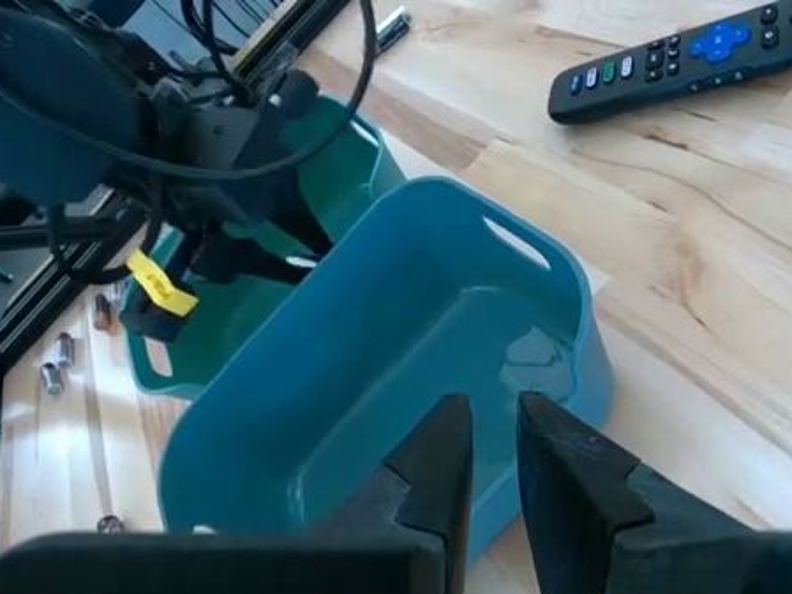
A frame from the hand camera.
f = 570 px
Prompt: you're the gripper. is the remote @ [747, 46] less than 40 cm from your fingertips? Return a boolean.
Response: True

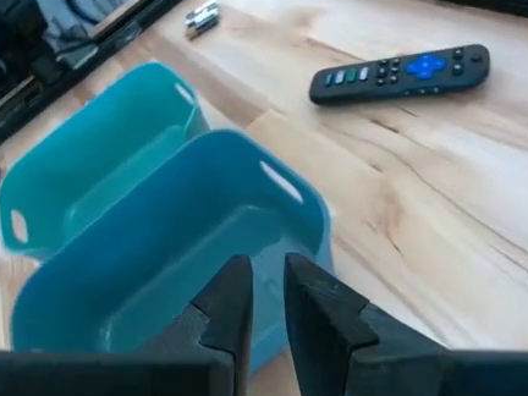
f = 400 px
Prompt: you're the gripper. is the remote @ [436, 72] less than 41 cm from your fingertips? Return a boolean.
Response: True

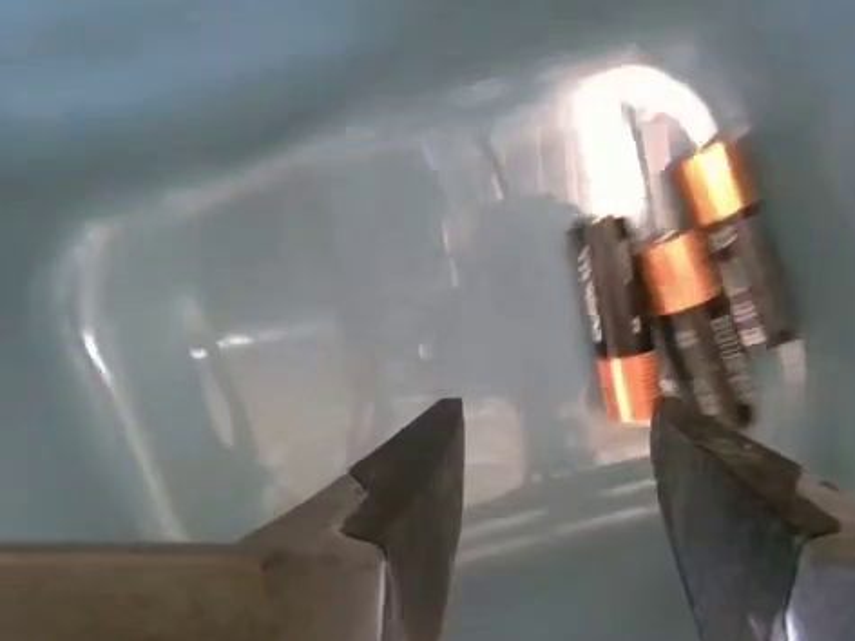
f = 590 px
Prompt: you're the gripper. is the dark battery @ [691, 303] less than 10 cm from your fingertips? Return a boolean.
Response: True

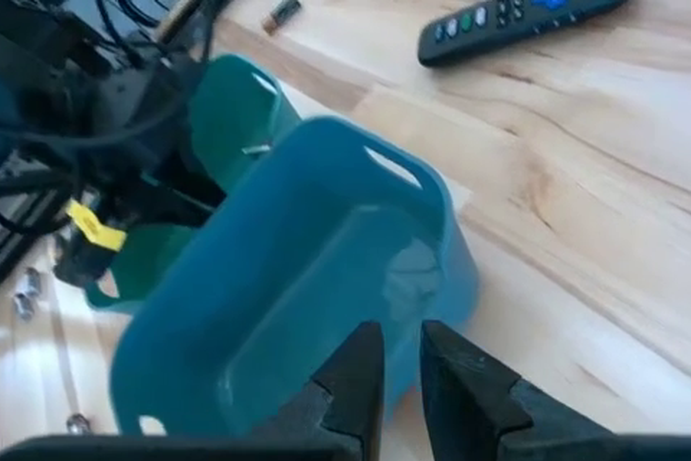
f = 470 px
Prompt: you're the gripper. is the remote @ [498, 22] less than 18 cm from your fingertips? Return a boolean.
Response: False

